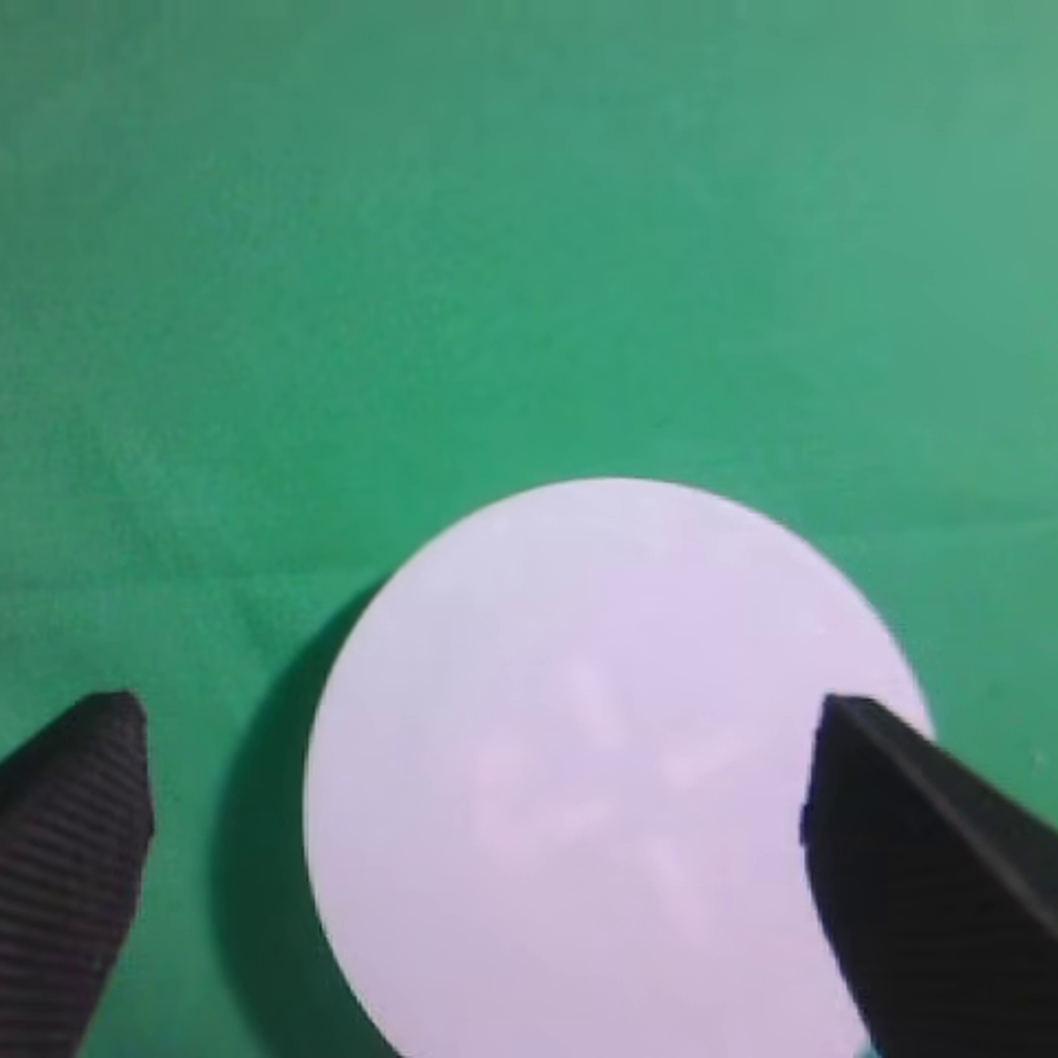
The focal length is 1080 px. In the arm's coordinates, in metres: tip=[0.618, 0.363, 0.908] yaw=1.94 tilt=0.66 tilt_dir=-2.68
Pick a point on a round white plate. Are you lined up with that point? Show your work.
Round white plate: pixel (560, 754)
Where the gripper would land, going straight down: (509, 794)
Offset right in the image ~ 0.010 m
Offset up in the image ~ 0.007 m
Image right, in the arm's axes = (cos(yaw), sin(yaw)) = (cos(1.94), sin(1.94)) = (-0.361, 0.933)
Image up, in the arm's axes = (-sin(yaw), cos(yaw)) = (-0.933, -0.361)
Move = offset right * image right + offset up * image up = 0.010 * (-0.361, 0.933) + 0.007 * (-0.933, -0.361) = (-0.010, 0.007) m
New position = tip + move = (0.618, 0.363) + (-0.010, 0.007) = (0.608, 0.370) m
Distance to move = sqrt((-0.010)**2 + 0.007**2) = 0.012 m
Lined up (within 0.02 m)? 0.012 < 0.02, so yes
